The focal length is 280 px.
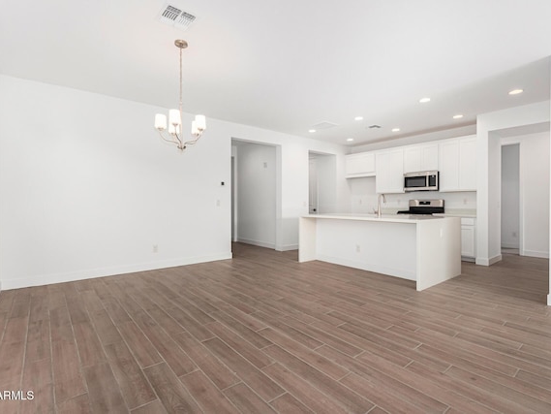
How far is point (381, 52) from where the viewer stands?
2.98 m

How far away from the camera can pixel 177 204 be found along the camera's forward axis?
4.94 m

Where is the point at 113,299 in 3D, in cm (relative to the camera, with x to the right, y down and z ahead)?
(-184, 105, 323)

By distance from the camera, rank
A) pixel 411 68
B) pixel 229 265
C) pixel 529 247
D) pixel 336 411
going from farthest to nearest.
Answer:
1. pixel 529 247
2. pixel 229 265
3. pixel 411 68
4. pixel 336 411

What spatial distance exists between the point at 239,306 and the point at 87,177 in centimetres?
297

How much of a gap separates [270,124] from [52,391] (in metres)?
5.11

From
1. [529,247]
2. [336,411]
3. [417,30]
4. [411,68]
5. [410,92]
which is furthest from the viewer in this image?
[529,247]

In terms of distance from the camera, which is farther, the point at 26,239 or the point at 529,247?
the point at 529,247

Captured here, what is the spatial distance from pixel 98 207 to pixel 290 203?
391 cm

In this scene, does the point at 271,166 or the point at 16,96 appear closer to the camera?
the point at 16,96

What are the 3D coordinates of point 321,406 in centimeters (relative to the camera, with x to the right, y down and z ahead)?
(25, 106, 151)

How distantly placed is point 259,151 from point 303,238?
3080 mm

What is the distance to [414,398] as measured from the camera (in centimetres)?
158

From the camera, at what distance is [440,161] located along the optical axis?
19.3 ft

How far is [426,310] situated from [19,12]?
15.0 feet

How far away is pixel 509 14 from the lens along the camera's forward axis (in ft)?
7.78

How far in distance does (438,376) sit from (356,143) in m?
6.55

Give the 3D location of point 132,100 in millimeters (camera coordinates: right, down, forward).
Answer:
(-2235, -1661, 4421)

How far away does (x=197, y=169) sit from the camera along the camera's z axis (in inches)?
203

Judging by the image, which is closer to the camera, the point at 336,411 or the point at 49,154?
the point at 336,411

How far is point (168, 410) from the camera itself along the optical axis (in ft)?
4.88

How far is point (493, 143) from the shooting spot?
523 centimetres

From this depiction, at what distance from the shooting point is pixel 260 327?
2.50m
